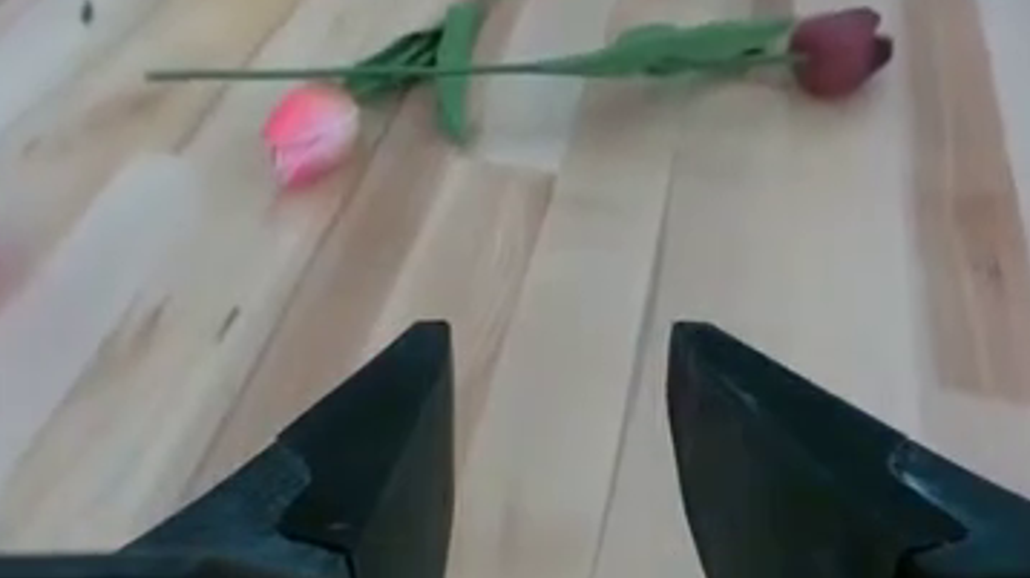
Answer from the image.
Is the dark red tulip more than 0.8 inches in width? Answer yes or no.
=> Yes.
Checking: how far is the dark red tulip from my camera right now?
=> 15.7 inches.
